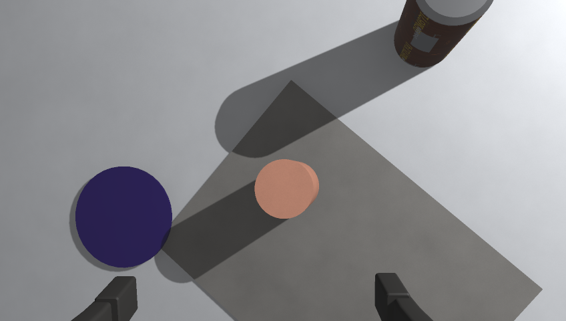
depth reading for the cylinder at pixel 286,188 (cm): 36.6
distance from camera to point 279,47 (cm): 45.2
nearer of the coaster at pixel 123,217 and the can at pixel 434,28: can
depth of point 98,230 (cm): 46.6
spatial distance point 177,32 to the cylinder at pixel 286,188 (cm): 21.1
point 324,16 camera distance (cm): 44.7
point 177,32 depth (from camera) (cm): 46.6
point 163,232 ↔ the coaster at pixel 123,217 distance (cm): 4.4
